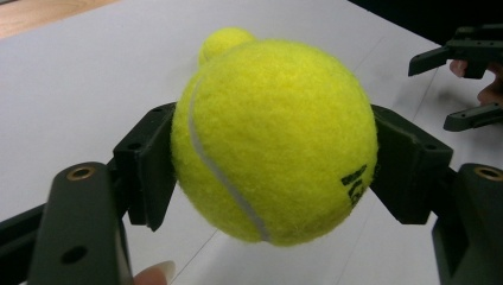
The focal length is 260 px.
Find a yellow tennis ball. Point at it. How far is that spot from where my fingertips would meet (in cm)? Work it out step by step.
Where the fingertips would meet: pixel (262, 131), depth ≈ 10.8 cm
Yellow tennis ball: pixel (229, 37), depth ≈ 23.1 cm
Forward = object depth - fingertip depth = 23.1 - 10.8 = 12.3 cm
Right of the fingertips ≈ -2.5 cm
Down from the fingertips ≈ -9.0 cm
Distance = √(forward² + right² + down²) = √(12.3² + (-2.5)² + (-9.0)²) = 15.4 cm
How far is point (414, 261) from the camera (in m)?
0.21
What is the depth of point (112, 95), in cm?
25.0
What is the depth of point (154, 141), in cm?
7.7
